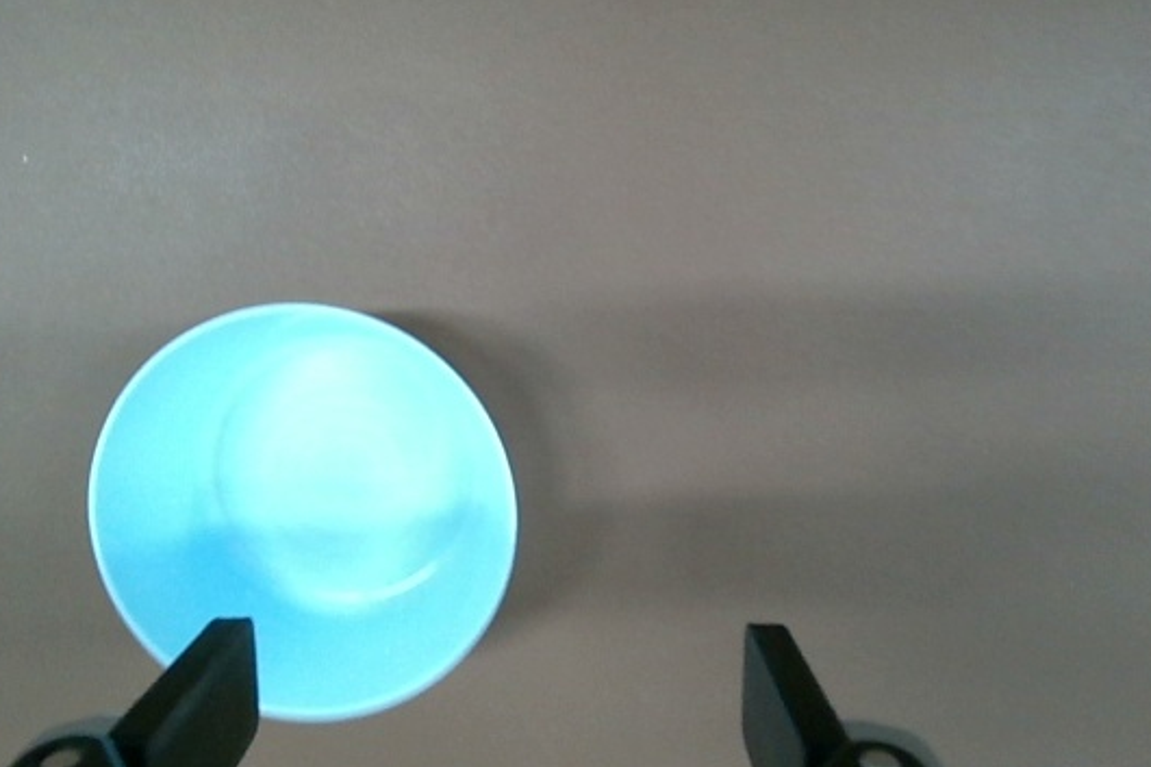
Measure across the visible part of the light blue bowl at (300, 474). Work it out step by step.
Real size ~ 12.1 cm
Edge pixels: (110, 411), (499, 606)
Size in pixels = sqrt((499 - 110)**2 + (606 - 411)**2) = 435 px
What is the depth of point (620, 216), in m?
0.267
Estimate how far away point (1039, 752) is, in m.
0.287
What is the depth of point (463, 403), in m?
0.241
